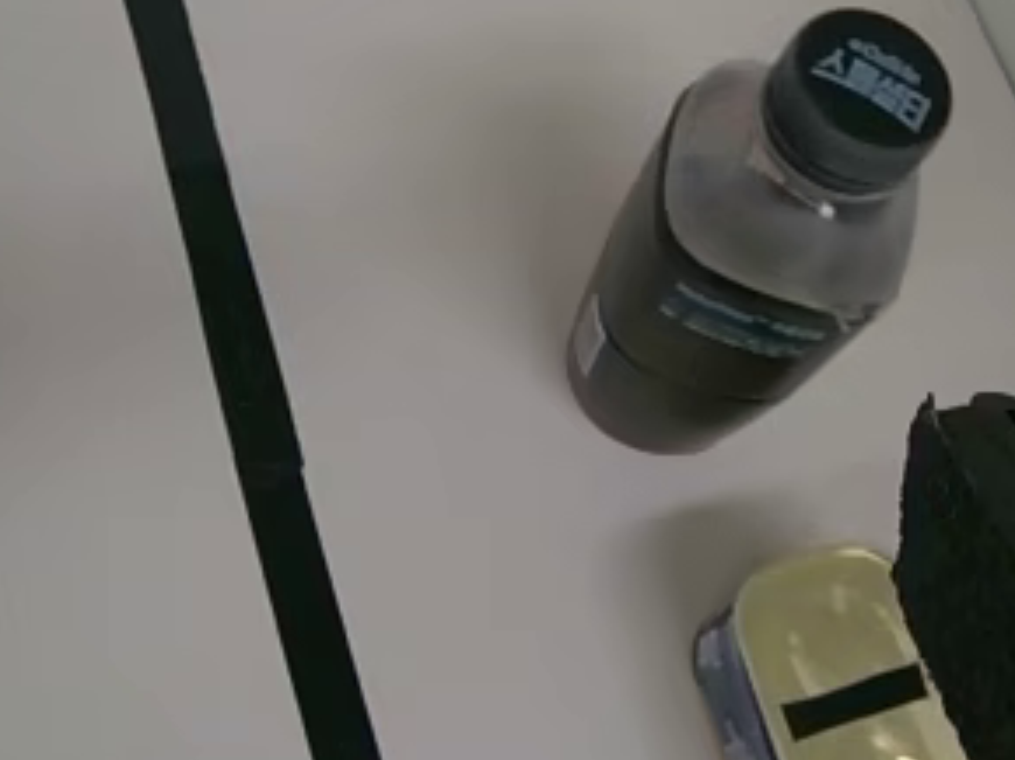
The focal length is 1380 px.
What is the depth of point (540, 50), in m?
0.492
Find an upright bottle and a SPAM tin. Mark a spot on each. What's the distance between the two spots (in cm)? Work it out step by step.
Upright bottle: at (740, 250), depth ~ 32.8 cm
SPAM tin: at (855, 754), depth ~ 36.5 cm
Offset in the image plane ~ 13.6 cm
Depth offset = 36.5 - 32.8 = 3.7 cm
Straight-line distance = sqrt(offset in the image plane**2 + depth offset**2) = sqrt(13.6**2 + 3.7**2) = 14.1 cm
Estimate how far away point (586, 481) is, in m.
0.429
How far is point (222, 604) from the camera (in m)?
0.389
